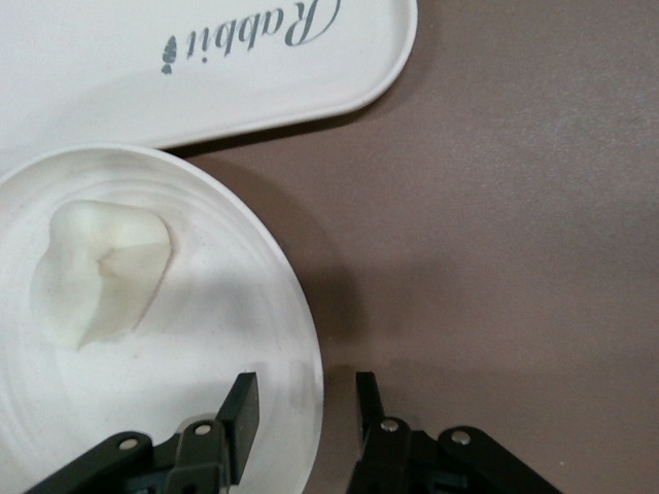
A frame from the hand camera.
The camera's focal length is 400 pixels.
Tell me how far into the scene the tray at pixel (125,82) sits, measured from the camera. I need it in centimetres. 18.9 cm
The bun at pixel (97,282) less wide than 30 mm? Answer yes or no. No
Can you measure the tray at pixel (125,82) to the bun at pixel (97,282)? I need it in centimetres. 9.6 cm
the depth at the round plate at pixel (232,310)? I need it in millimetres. 183 mm
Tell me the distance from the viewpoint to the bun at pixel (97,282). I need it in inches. 7.0 in
